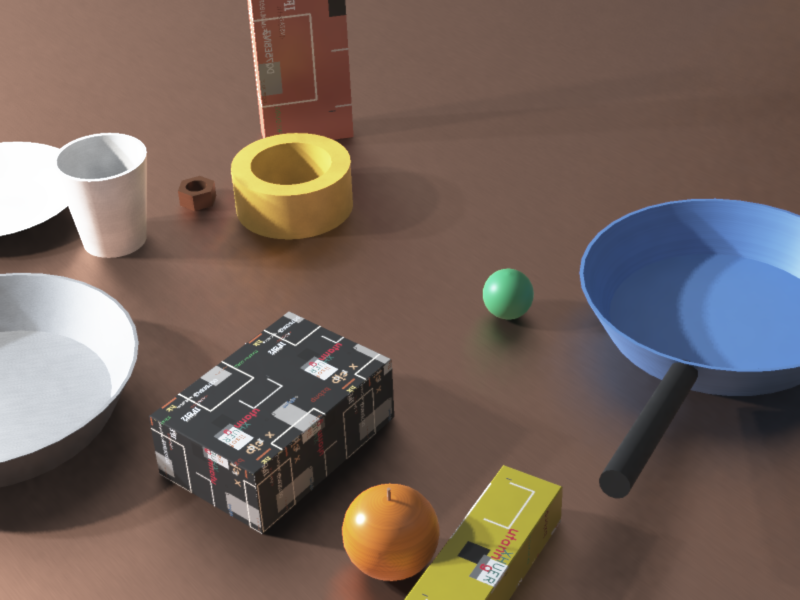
Give the depth of the spot at pixel [99, 391] relative to the camera. In cm, please. Digits only.
112.2

Is the box at pixel [273, 419] nearer the camera than the nut at pixel [197, 193] is?
yes

Is the spot at pixel [336, 401] at a shallower depth than the cup at pixel [109, 200]?
yes

Find the depth of the spot at pixel [274, 224]. In cm, please. Digits only.
128.6

please estimate depth for the spot at pixel [35, 408]
In cm, please. Digits only.
110.7

